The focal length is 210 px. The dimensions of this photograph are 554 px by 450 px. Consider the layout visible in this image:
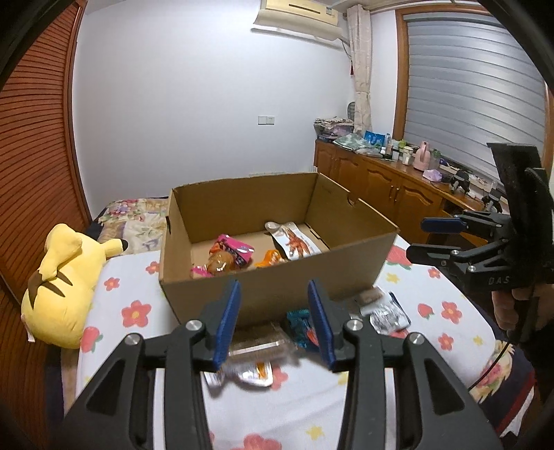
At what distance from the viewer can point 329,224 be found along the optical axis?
42.0 centimetres

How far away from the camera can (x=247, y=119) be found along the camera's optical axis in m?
1.868

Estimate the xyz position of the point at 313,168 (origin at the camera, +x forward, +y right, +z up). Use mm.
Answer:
(2381, 450, 713)

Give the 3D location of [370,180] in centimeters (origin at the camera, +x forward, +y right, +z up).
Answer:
(160.6, 79.0, 40.7)

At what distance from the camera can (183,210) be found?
37.7 cm

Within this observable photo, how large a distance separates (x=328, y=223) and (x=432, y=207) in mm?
1133

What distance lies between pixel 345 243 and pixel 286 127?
1992mm

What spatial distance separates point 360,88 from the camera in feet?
5.474

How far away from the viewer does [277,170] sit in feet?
7.499

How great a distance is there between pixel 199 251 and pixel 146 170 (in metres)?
1.834

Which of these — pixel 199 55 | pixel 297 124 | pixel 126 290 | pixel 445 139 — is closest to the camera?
pixel 126 290

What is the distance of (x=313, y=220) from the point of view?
471mm

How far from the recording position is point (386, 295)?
302 millimetres

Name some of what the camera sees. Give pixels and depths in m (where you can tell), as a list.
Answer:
- wooden sideboard (388,187): 1.440 m
- yellow plush toy (66,277)
- cardboard box (277,287): 0.225 m
- slatted wooden door (35,156)

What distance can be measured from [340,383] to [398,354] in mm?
202

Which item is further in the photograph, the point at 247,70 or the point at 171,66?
the point at 247,70

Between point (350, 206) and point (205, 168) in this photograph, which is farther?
point (205, 168)

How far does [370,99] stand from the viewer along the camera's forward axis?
1.767 metres
